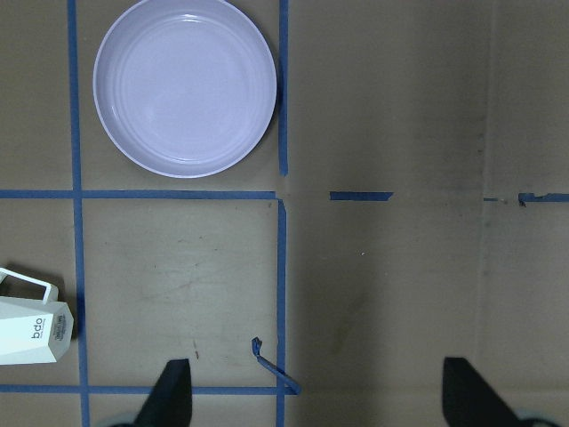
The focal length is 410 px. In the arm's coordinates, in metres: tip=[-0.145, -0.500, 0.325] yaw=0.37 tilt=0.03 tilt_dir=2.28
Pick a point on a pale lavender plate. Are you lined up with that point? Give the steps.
Pale lavender plate: pixel (184, 86)
Spot straight below the gripper: (300, 240)
Error right in the picture ≈ -0.132 m
Error up in the picture ≈ 0.178 m
Picture right, in the arm's axes = (cos(yaw), sin(yaw)) = (cos(0.37), sin(0.37)) = (0.932, 0.362)
Picture up, in the arm's axes = (-sin(yaw), cos(yaw)) = (-0.362, 0.932)
Move = error right × picture right + error up × picture up = -0.132 × (0.932, 0.362) + 0.178 × (-0.362, 0.932) = (-0.187, 0.118) m
Goal = tip + move = (-0.145, -0.500) + (-0.187, 0.118) = (-0.332, -0.382) m
Distance to move = √((-0.187)² + 0.118²) = 0.221 m
Lined up (within 0.02 m)? 0.221 ≥ 0.02, so no
